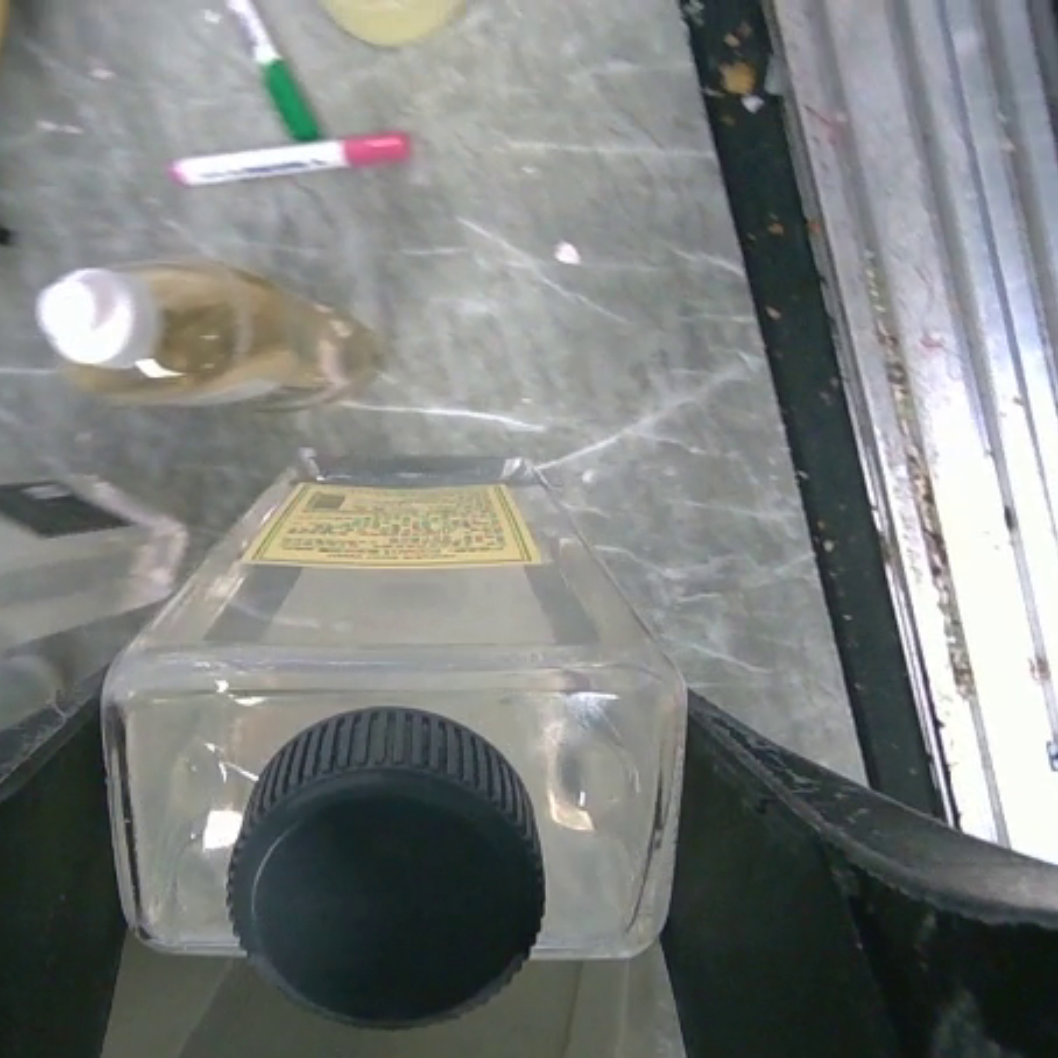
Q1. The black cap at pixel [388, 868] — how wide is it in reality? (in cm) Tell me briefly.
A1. The black cap at pixel [388, 868] measures 3.3 cm across.

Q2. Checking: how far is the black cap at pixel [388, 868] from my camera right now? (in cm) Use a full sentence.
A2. From where the picture was taken, the black cap at pixel [388, 868] is about 9.5 cm away.

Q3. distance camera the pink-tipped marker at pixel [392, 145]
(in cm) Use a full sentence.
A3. Measured from the camera, the pink-tipped marker at pixel [392, 145] is 42.9 cm away.

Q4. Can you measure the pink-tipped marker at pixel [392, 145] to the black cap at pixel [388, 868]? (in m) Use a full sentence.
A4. The straight-line distance between the pink-tipped marker at pixel [392, 145] and the black cap at pixel [388, 868] is 0.406 m.

